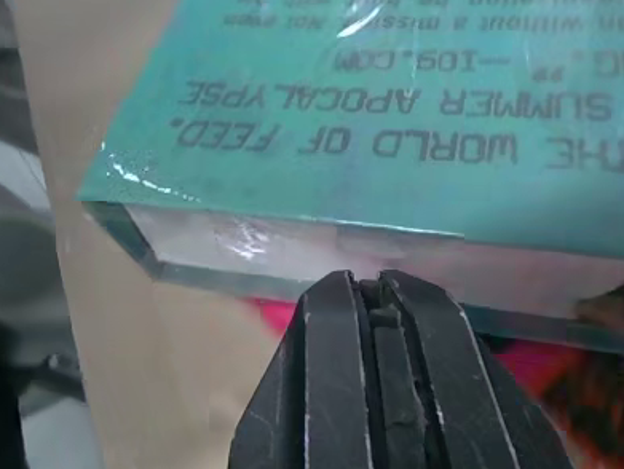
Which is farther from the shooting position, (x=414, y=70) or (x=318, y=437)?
(x=414, y=70)

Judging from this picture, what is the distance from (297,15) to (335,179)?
1.74 inches

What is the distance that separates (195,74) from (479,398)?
8.7 cm

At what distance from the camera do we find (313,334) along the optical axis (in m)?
0.073

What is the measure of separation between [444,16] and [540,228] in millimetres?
53

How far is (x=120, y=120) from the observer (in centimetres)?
12.2

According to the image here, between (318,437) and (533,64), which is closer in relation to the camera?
(318,437)

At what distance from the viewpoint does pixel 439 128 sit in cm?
10.8

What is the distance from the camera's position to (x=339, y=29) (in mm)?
126

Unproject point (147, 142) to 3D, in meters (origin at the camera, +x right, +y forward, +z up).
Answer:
(-0.031, 0.117, 0.017)

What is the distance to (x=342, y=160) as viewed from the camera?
0.354 ft

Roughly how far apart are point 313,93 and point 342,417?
69 mm

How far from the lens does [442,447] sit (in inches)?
2.39

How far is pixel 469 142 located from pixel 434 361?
0.158ft

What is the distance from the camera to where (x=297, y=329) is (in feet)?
0.248

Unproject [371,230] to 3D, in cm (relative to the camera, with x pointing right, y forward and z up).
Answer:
(0.9, 9.7, 0.1)

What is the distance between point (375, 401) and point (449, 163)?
0.161 feet

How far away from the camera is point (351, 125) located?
112mm

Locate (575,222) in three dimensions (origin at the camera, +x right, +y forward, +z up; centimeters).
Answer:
(3.9, 9.3, 0.2)

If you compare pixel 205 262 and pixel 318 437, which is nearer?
pixel 318 437

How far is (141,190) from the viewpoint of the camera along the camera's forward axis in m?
0.115
